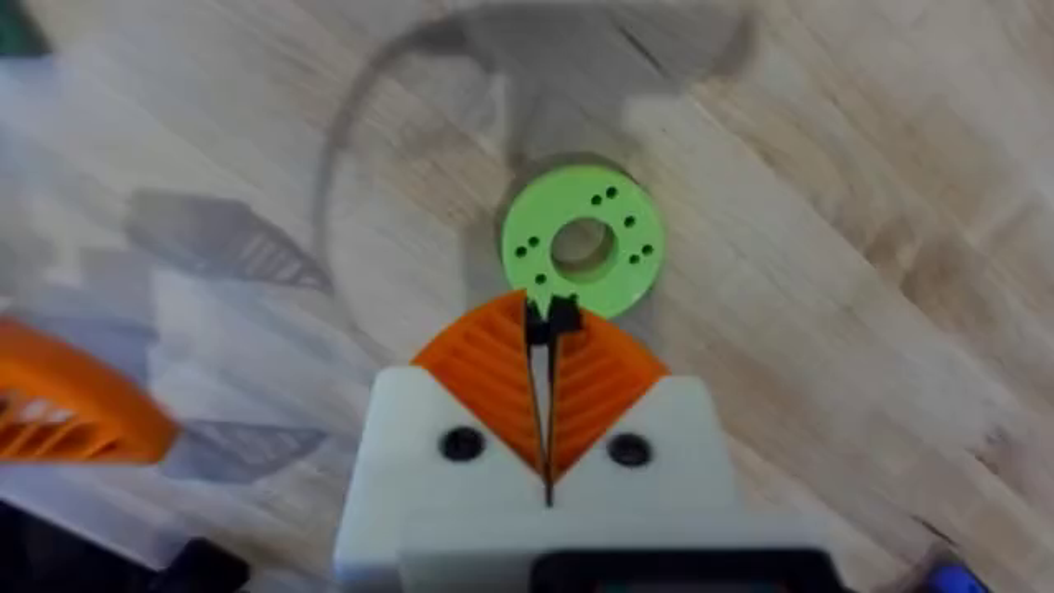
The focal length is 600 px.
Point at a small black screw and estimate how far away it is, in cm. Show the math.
Pixel: (463, 443)
Endpoints: (440, 444), (485, 444)
Span in pixels = 485 − 440 = 45 px
Physical span ≈ 1.0 cm
Depth = focal length × physical span ÷ span in pixels = 600 × 1.0 ÷ 45 = 13.3 cm
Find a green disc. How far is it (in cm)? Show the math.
Pixel: (580, 191)
Endpoints: (503, 236), (664, 244)
Span in pixels = √((664 − 503)² + (244 − 236)²) = 161 px
Physical span ≈ 8.7 cm
Depth = focal length × physical span ÷ span in pixels = 600 × 8.7 ÷ 161 = 32.4 cm
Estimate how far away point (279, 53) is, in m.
0.294
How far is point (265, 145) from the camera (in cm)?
31.0
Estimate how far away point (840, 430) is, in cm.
40.4
